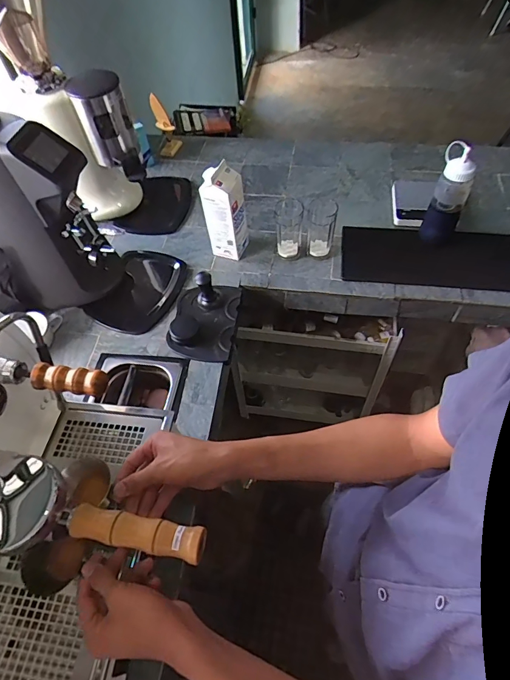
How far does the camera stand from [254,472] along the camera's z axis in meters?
0.498

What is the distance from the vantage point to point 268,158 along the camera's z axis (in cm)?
122.3

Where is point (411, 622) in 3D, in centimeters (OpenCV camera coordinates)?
(14.8, 26.6, 37.6)

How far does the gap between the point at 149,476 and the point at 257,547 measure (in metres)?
1.031

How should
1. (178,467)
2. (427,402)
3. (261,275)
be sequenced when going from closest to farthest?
(178,467) < (261,275) < (427,402)

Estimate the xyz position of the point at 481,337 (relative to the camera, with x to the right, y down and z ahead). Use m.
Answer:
(0.612, -0.007, 1.076)

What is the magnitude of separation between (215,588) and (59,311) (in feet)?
3.236

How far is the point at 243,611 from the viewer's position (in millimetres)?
1283

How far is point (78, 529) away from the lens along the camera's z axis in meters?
0.418

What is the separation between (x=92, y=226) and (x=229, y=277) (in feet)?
1.066

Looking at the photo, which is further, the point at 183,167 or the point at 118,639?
the point at 183,167

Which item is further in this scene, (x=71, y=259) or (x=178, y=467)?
(x=71, y=259)

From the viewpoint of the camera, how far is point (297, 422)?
159.2 cm

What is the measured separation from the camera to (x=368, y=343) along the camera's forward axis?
3.652ft

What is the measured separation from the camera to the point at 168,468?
1.541 ft

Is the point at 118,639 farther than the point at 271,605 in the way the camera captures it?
No

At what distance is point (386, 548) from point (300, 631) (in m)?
1.085

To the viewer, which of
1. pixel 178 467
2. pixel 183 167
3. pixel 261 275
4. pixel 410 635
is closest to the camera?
pixel 410 635

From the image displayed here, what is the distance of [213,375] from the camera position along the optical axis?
2.733 ft

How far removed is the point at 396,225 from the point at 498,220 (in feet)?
0.859

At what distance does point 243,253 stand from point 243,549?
3.203 feet

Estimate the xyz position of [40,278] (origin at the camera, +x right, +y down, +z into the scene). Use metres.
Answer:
(-0.459, -0.130, 0.853)

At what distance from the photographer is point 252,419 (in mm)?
1591
